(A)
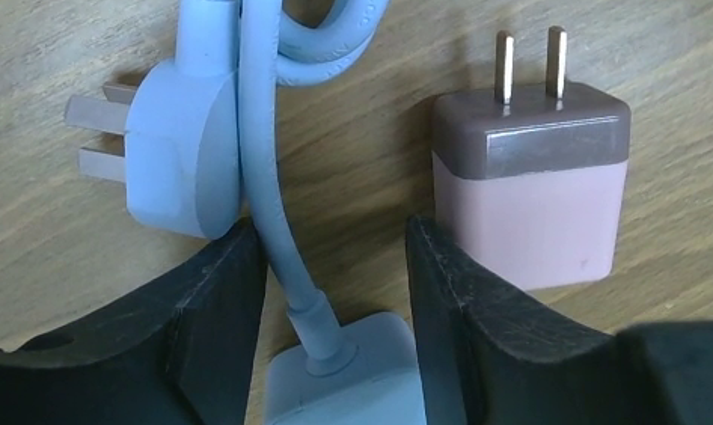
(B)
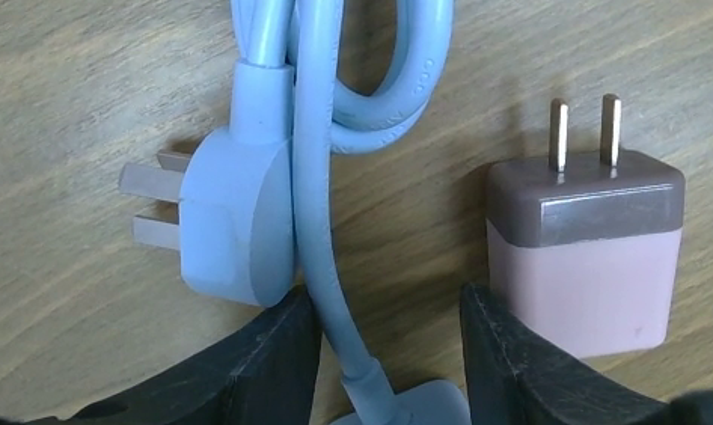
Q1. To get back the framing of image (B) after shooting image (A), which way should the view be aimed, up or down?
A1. Up

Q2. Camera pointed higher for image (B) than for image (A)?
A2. Yes

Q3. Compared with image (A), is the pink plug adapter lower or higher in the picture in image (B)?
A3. Lower

